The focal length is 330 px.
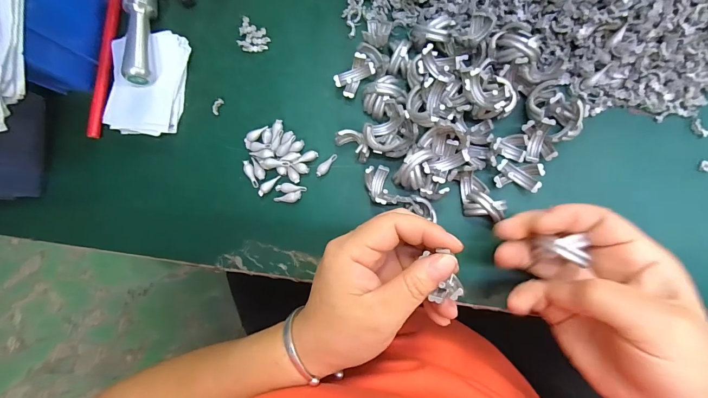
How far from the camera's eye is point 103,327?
1131mm

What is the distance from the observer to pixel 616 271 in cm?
18.7

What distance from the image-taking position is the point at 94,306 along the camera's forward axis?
1.169 m

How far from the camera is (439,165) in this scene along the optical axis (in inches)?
9.59

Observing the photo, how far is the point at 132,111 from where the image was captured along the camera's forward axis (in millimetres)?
274

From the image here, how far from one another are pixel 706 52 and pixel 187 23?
15.05 inches

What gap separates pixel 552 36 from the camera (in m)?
0.236

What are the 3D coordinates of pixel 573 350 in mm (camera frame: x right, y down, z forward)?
(133, 91, 201)

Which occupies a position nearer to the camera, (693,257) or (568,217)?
(568,217)

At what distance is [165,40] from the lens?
0.898ft

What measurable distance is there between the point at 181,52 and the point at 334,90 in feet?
0.427

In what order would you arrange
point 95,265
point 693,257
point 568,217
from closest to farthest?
point 568,217, point 693,257, point 95,265

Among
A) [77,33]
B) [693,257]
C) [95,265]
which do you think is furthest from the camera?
[95,265]

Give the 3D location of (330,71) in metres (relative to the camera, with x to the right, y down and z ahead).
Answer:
(-0.019, -0.104, 0.272)

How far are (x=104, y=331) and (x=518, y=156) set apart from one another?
4.603 ft

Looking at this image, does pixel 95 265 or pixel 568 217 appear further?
pixel 95 265

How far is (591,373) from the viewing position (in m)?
0.195

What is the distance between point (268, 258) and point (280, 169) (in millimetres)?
72

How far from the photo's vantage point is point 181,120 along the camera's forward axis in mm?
279

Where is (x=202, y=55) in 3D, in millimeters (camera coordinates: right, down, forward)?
(-128, -121, 280)

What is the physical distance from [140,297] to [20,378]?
63.2cm

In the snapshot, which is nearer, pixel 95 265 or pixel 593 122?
pixel 593 122

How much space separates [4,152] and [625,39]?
1.487ft
